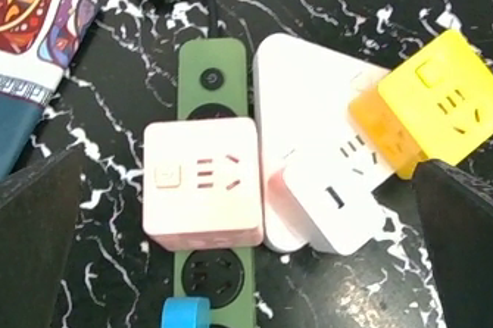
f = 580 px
If the wedge strip seen at (300, 84) drifted to the left in the image and the long strip seen at (220, 275) didn't move, would the two get closer horizontally? yes
If someone said the wedge strip seen at (300, 84) is to the right of the square adapter seen at (205, 180) in this photo, would they be wrong? no
To reach the cube seen at (446, 100) starting at the long strip seen at (220, 275), which would be the wrong way to move in the image, right or left? left
After flipping this image so left swaps with right, is the cube seen at (446, 100) on the right or left? left
